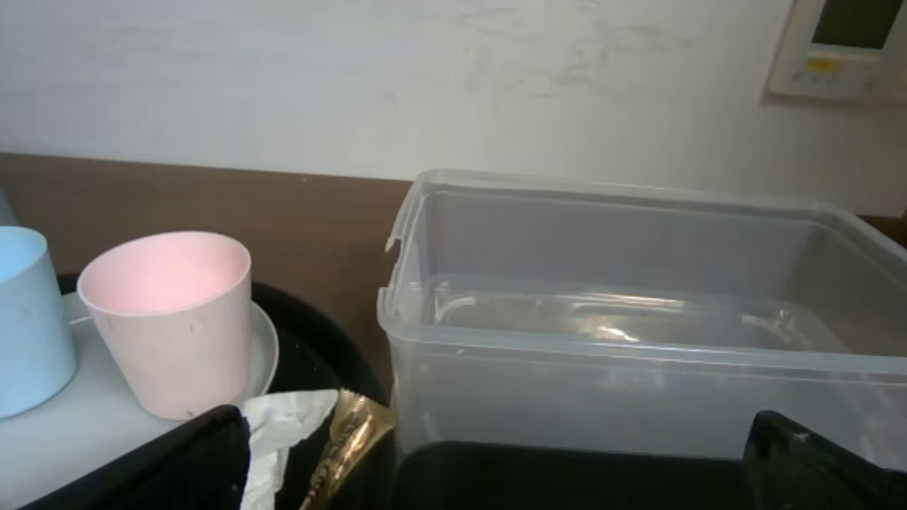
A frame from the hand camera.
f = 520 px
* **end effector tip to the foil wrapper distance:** 0.17 m
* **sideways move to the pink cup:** left by 0.19 m
